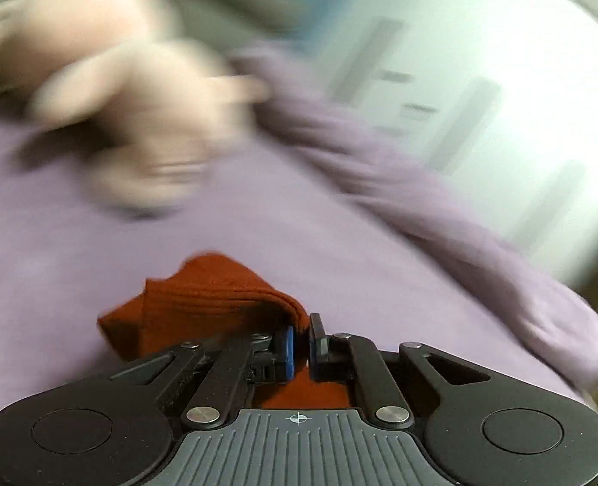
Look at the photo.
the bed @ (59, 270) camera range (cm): 23.0
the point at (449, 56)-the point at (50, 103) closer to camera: point at (50, 103)
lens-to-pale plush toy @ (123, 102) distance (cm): 29.7
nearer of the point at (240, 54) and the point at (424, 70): point at (240, 54)
